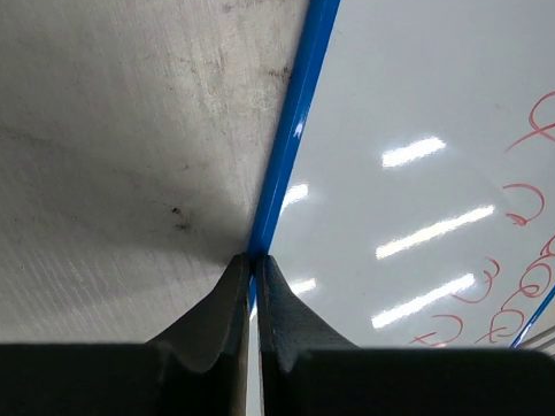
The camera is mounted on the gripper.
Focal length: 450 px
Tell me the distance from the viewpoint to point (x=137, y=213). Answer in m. 0.127 m
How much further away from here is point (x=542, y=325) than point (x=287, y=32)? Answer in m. 0.192 m
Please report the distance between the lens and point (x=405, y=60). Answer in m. 0.133 m
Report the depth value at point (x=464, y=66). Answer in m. 0.145 m
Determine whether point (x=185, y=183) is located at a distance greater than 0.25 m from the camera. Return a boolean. false
